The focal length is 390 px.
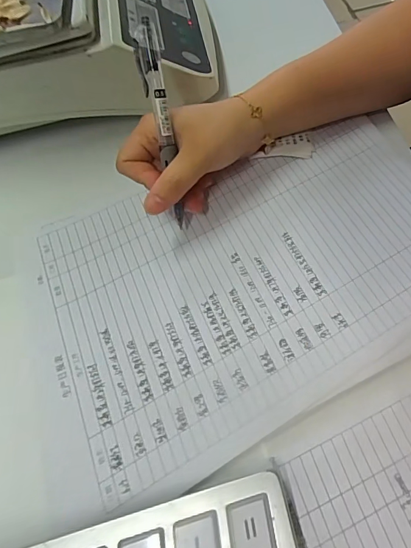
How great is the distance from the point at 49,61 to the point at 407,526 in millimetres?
372

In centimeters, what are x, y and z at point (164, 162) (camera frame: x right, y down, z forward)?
(-2.5, -7.8, 27.3)

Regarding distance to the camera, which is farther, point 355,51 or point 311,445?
point 355,51

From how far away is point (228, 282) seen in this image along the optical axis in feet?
0.926

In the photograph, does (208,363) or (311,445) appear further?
(208,363)

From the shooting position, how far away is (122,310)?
29.6 centimetres

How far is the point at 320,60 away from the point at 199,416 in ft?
0.858

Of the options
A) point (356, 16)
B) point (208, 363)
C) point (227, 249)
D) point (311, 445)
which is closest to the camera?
point (311, 445)

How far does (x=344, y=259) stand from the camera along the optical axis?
0.869ft

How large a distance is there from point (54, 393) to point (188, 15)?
34.2 cm

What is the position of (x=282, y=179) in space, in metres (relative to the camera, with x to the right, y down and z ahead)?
(0.064, -0.078, 0.304)

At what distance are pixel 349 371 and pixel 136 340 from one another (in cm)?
13.7

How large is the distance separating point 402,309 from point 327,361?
2.32 inches

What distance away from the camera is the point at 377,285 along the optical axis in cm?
25.0

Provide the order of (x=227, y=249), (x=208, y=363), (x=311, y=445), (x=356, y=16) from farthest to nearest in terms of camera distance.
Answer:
1. (x=356, y=16)
2. (x=227, y=249)
3. (x=208, y=363)
4. (x=311, y=445)

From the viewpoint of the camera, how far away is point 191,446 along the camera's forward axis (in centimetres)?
25.0

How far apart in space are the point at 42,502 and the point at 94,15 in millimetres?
316

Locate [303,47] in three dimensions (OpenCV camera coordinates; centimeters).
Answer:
(16.5, -38.6, 59.5)

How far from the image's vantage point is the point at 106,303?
30.1cm

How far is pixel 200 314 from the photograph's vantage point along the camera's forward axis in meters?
0.279

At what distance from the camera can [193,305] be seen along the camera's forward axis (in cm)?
28.2

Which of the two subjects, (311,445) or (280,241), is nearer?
(311,445)

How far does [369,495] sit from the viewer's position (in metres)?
0.218
